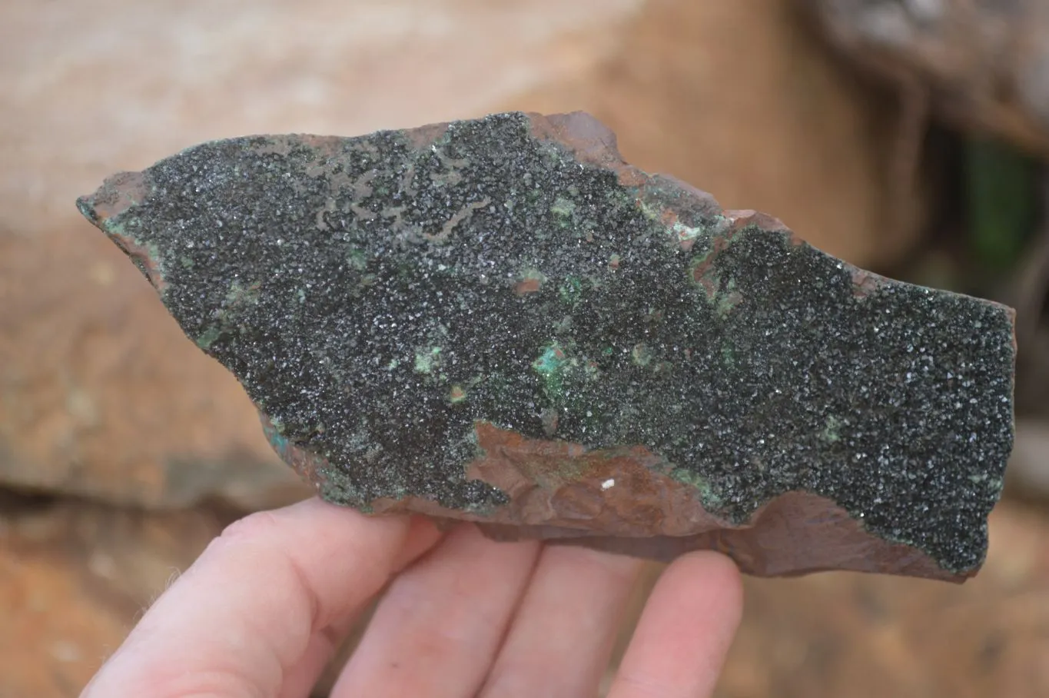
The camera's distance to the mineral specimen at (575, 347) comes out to 19.8cm.
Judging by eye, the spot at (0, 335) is 26.4cm from the camera.
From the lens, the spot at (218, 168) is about 19.8cm away.
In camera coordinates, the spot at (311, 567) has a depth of 19.9cm.
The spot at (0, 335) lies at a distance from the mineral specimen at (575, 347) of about 12.8cm.
